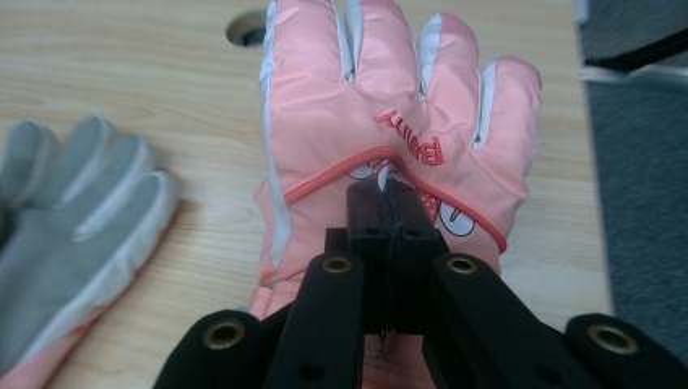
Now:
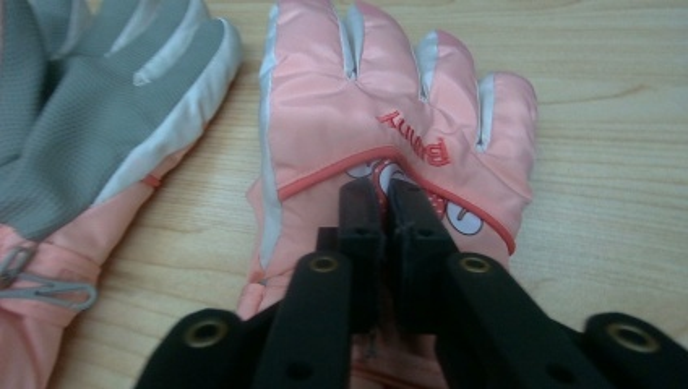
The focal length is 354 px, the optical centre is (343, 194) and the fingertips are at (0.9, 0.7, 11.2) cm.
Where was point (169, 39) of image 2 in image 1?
[112, 191]
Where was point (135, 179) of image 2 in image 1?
[61, 335]
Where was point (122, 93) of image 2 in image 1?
[61, 250]
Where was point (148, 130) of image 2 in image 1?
[78, 288]
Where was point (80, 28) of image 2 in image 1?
[42, 169]
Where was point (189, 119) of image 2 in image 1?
[117, 273]
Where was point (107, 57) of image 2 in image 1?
[56, 210]
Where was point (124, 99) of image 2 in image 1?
[62, 257]
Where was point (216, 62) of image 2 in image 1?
[147, 218]
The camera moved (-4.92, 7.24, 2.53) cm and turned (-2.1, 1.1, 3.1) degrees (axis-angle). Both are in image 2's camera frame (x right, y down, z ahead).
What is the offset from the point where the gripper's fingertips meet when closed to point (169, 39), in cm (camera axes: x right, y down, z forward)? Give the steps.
In image 1: (112, 191)
Lens distortion: small
Without the rotation = (112, 191) rotated by (2.1, -1.1, -3.1) degrees = (102, 191)
Shift in y = 191 - 39 = 152 px
Pixels from centre = 191 - 194 = -3 px
Depth = (focal length * move down - pixels from centre * move ahead) / shift = (354 * 7.24 - (-3) * 2.53) / 152 = (2562.96 - (-7.59)) / 152 = 2570.55 / 152 = 16.9 cm
Right of the camera = (x - centre x) * depth / focal length = (169 - 343) * 16.9 / 354 = -8.3 cm
Down from the camera = (y - centre y) * depth / focal length = (39 - 194) * 16.9 / 354 = -7.4 cm
Offset = (right, down, depth) - fingertips = (-8.3, -7.4, 16.9) - (0.9, 0.7, 11.2) = (-9.2, -8.1, 5.7) cm
Would closing now pinch that exact spot? no
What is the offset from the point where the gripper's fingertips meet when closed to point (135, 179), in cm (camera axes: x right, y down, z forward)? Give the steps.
In image 1: (61, 335)
Lens distortion: small
Without the rotation = (61, 335) rotated by (2.1, -1.1, -3.1) degrees = (62, 337)
Shift in y = 337 - 179 = 158 px
Pixels from centre = 337 - 194 = 143 px
Depth = (focal length * move down - pixels from centre * move ahead) / shift = (354 * 7.24 - 143 * 2.53) / 158 = (2562.96 - 361.79) / 158 = 2201.17 / 158 = 13.9 cm
Right of the camera = (x - centre x) * depth / focal length = (135 - 343) * 13.9 / 354 = -8.2 cm
Down from the camera = (y - centre y) * depth / focal length = (179 - 194) * 13.9 / 354 = -0.6 cm
Offset = (right, down, depth) - fingertips = (-8.2, -0.6, 13.9) - (0.9, 0.7, 11.2) = (-9.1, -1.3, 2.7) cm
Would closing now pinch that exact spot? no
